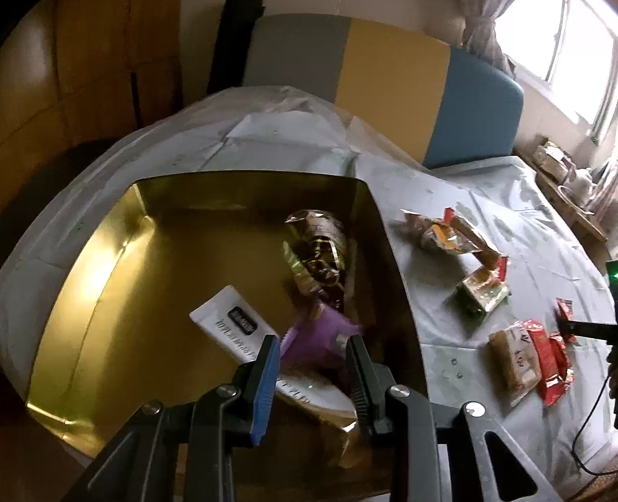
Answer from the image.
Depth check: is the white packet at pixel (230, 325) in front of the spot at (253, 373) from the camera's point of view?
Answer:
No
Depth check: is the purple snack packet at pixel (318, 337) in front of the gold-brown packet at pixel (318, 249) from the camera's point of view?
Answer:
Yes
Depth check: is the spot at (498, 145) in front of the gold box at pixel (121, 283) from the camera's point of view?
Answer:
No
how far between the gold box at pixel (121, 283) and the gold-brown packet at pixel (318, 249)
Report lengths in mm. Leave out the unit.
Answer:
198
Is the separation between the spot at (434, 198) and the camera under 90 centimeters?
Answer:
Yes
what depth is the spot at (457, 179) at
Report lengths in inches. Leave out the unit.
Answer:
31.4
